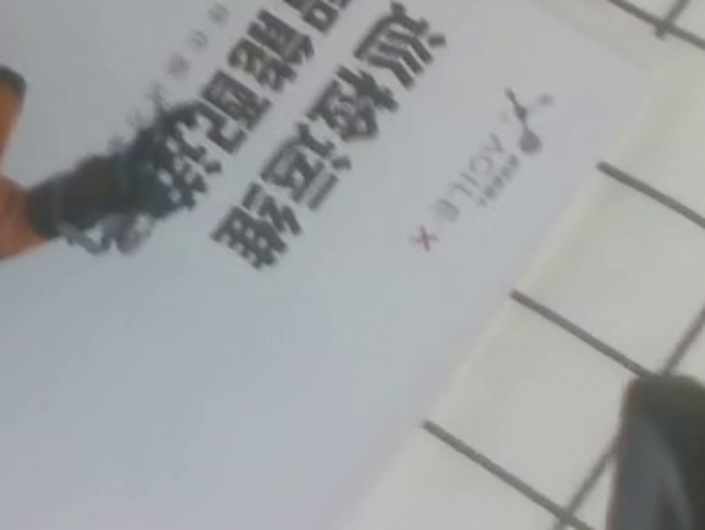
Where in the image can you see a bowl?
bowl not visible

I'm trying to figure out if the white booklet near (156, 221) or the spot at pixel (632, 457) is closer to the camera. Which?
the spot at pixel (632, 457)

